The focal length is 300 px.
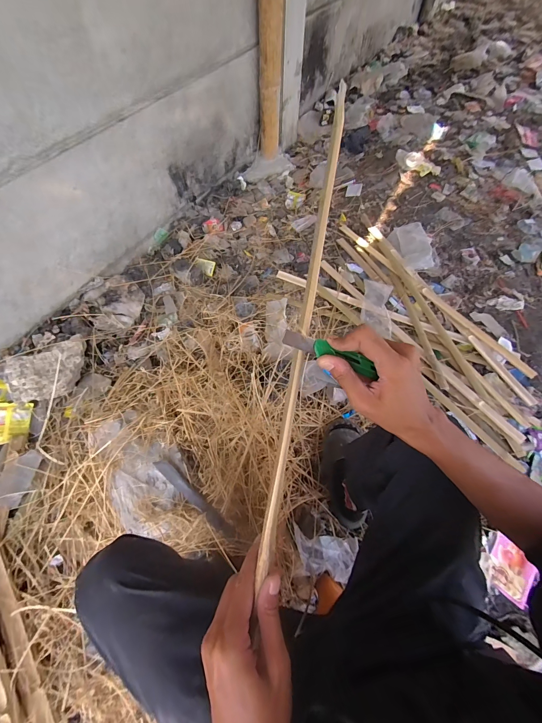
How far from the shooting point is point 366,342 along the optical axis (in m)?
0.282

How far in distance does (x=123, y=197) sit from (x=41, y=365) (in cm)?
64.2

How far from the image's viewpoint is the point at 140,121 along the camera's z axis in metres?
0.978

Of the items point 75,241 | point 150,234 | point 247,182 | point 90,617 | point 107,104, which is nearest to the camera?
point 90,617

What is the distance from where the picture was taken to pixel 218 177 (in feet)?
4.551

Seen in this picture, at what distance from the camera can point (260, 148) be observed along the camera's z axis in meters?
1.514

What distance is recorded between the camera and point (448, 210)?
1.320 metres

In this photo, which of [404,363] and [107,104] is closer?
[404,363]

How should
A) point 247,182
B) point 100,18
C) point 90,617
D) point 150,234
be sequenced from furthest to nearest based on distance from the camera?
1. point 247,182
2. point 150,234
3. point 100,18
4. point 90,617

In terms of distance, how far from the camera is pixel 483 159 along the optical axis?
1455 mm

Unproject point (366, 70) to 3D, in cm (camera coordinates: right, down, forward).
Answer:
(60.5, -184.0, 187.4)

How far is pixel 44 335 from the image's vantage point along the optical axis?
1.001m

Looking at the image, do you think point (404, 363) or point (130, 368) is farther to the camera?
point (130, 368)

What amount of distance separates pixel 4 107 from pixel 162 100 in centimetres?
50.5

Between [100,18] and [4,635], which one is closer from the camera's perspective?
[4,635]

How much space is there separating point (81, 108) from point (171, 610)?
1.188 meters

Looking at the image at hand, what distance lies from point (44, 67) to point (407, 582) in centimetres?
131.4

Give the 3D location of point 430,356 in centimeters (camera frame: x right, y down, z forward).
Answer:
(54.3, -1.6, 100.4)

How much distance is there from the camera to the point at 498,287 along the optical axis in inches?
44.03

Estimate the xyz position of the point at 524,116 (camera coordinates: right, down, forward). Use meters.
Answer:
(1.362, -1.319, 1.591)

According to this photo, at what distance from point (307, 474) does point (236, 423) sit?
10.00 inches

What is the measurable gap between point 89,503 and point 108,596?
0.484 meters

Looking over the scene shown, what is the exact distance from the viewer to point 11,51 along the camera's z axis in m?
0.659
